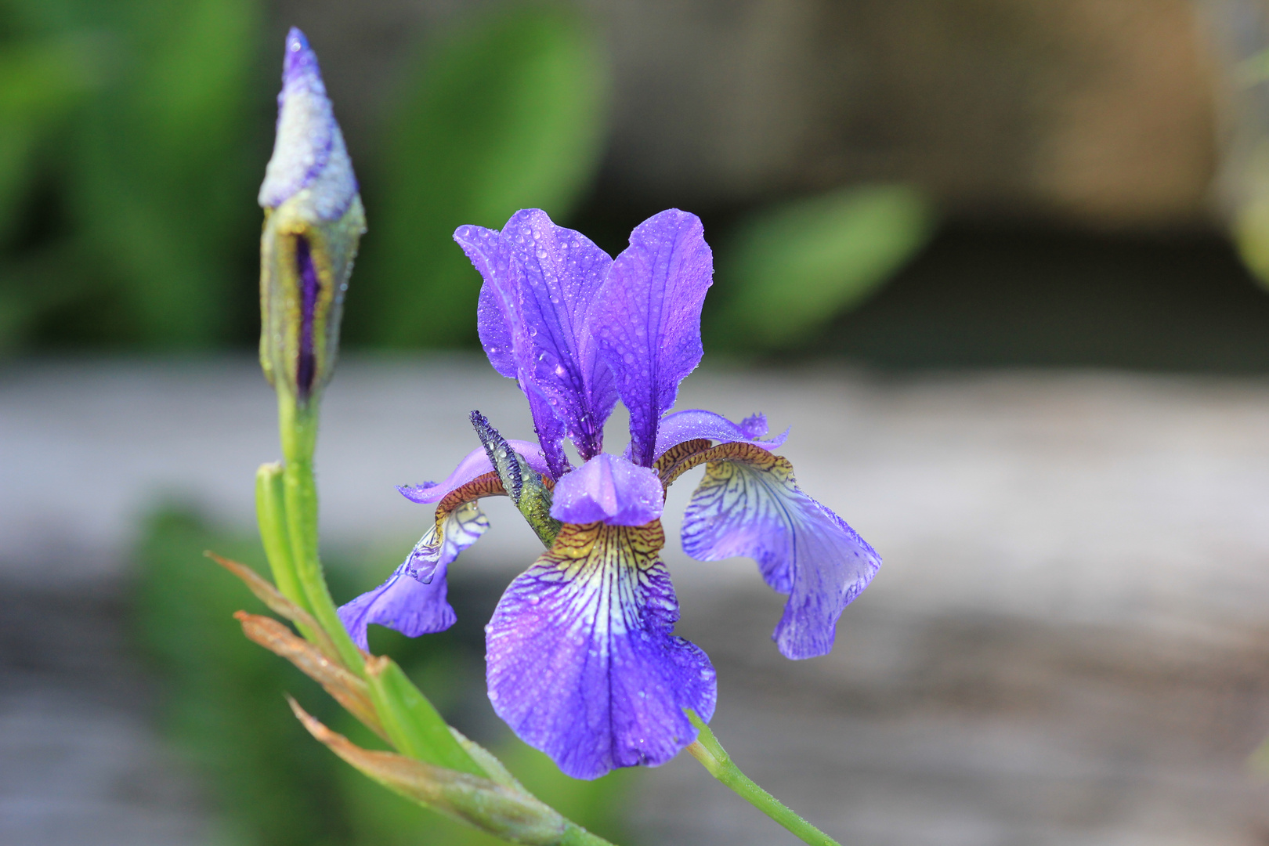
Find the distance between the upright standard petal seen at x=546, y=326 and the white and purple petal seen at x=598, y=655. 5.3 centimeters
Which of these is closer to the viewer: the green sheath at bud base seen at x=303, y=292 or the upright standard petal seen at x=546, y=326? the green sheath at bud base
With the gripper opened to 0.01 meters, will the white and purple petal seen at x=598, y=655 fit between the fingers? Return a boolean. false
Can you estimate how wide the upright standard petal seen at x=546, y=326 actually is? 1.5 centimeters
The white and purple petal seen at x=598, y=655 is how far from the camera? 18.5 centimeters
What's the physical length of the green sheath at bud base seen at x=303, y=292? 2.5 centimeters
